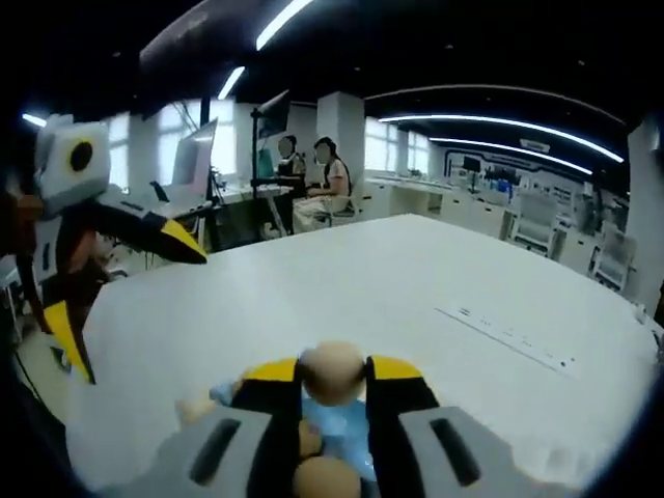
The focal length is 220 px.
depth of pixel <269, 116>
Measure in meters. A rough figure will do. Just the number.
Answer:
1.42
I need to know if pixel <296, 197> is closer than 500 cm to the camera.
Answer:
yes
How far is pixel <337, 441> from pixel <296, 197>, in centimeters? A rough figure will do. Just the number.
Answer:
239
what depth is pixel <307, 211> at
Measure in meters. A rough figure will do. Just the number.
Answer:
2.08
